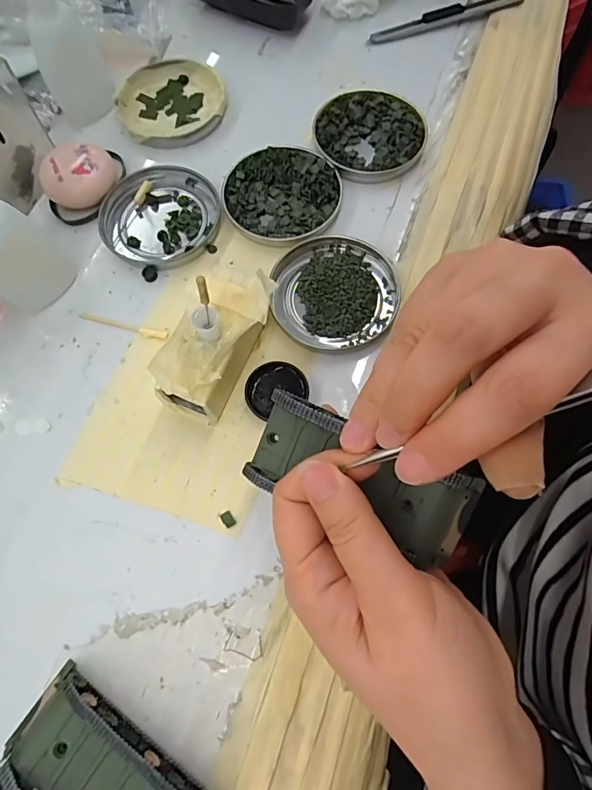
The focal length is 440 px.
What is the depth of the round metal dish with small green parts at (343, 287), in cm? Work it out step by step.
Endpoints: (271, 297), (400, 297)
True size ≈ 8.0 cm
Size in the image = 400 − 271 = 129 px
Depth = focal length × true size ÷ size in the image = 440 × 8.0 ÷ 129 = 27.3 cm
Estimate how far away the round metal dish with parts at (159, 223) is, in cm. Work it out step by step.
Endpoints: (97, 216), (221, 216)
True size ≈ 8.3 cm
Size in the image = 221 − 97 = 124 px
Depth = focal length × true size ÷ size in the image = 440 × 8.3 ÷ 124 = 29.5 cm
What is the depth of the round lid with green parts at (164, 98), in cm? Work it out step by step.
Endpoints: (115, 103), (227, 103)
True size ≈ 8.4 cm
Size in the image = 227 − 115 = 112 px
Depth = focal length × true size ÷ size in the image = 440 × 8.4 ÷ 112 = 33.0 cm
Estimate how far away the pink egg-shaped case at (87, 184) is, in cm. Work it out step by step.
Endpoints: (38, 173), (126, 173)
True size ≈ 5.9 cm
Size in the image = 126 − 38 = 88 px
Depth = focal length × true size ÷ size in the image = 440 × 5.9 ÷ 88 = 29.5 cm
